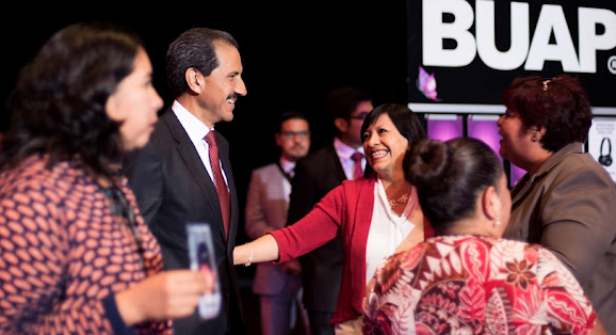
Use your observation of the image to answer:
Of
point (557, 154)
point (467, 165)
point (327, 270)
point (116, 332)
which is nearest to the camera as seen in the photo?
point (116, 332)

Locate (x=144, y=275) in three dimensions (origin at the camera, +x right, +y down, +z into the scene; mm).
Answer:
(-350, 232, 1400)

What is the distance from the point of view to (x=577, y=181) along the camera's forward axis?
2030 millimetres

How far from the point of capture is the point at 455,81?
392cm

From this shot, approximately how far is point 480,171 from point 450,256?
211 millimetres

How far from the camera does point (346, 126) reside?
4.30m

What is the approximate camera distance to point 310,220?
2.72 meters

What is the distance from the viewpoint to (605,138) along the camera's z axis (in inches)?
164

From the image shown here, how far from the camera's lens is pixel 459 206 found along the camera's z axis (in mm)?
1518

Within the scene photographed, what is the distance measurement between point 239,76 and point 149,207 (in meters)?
0.81

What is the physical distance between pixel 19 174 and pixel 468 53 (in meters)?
3.13

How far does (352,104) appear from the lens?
4305 mm

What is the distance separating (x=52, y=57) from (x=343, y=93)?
3134mm

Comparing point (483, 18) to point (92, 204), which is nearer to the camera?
point (92, 204)

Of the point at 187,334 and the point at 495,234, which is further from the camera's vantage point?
the point at 187,334

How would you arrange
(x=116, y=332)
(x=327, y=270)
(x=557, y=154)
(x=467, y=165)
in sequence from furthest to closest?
(x=327, y=270), (x=557, y=154), (x=467, y=165), (x=116, y=332)

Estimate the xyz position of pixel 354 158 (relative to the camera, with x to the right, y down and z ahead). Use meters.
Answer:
(0.30, -0.06, 4.22)

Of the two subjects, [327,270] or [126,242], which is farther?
[327,270]

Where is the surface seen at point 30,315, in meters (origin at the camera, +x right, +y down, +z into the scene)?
(-0.53, 0.28, 1.26)

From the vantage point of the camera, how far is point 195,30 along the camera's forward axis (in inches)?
108

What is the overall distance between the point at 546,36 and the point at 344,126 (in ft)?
4.53

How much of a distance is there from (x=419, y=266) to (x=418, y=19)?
2587mm

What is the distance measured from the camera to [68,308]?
125cm
